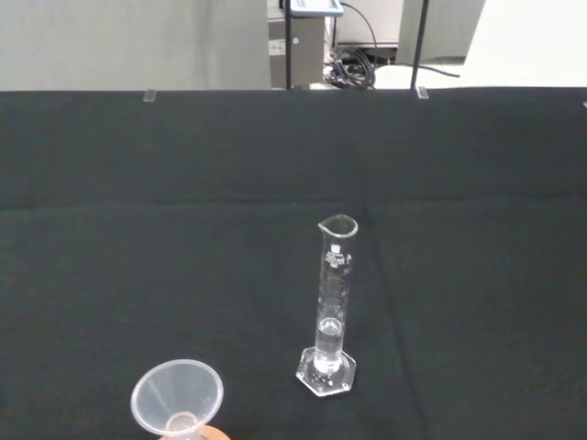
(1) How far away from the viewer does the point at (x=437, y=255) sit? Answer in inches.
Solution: Roughly 28.1 in
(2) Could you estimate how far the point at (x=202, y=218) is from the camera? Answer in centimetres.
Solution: Roughly 75.8 cm
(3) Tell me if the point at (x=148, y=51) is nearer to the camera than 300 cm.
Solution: Yes
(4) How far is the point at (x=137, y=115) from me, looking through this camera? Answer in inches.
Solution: Roughly 37.9 in
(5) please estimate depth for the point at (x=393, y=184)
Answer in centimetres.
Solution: Roughly 82.9 cm
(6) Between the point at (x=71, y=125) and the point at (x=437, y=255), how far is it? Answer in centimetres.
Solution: Roughly 62.7 cm
